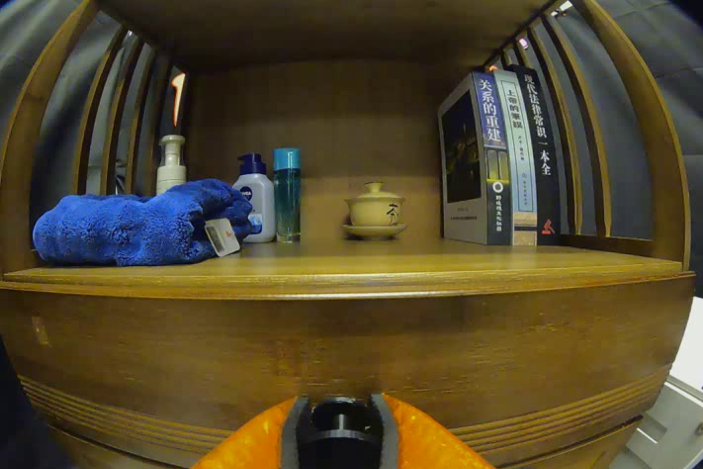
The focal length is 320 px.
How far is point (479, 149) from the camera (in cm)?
32.7
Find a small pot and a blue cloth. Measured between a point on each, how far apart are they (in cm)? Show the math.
Small pot: pixel (378, 205), depth ≈ 41.1 cm
Blue cloth: pixel (123, 230), depth ≈ 18.4 cm
Gap across the image ≈ 20.9 cm
Depth gap = 41.1 - 18.4 = 22.7 cm
Distance = √(gap across the image² + depth gap²) = √(20.9² + 22.7²) = 30.9 cm
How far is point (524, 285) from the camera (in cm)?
14.5
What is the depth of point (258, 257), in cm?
23.9
